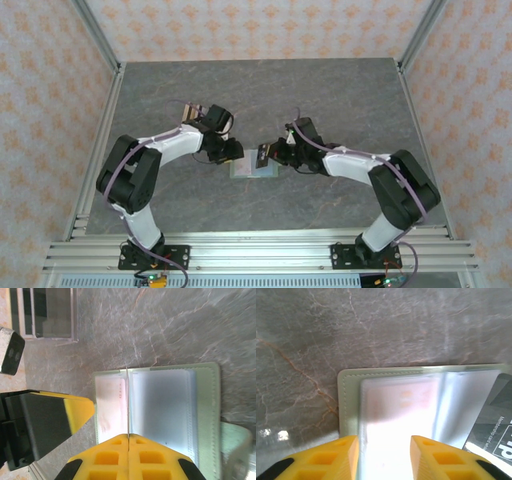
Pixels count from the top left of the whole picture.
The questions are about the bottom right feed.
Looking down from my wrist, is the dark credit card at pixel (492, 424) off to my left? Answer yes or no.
No.
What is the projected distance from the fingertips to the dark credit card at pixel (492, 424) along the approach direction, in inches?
Looks like 1.7 in.
